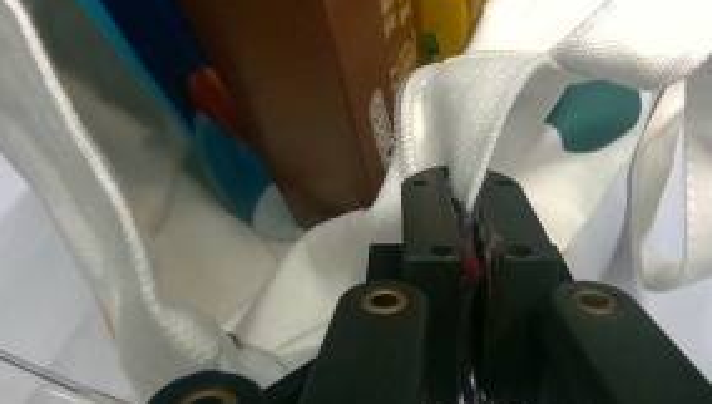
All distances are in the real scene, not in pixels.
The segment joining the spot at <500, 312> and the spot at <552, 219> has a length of 16.6 cm.
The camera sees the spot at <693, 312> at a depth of 21.0 cm.
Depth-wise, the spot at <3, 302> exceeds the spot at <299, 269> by 9.1 cm.
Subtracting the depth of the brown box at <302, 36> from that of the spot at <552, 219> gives 8.6 cm.
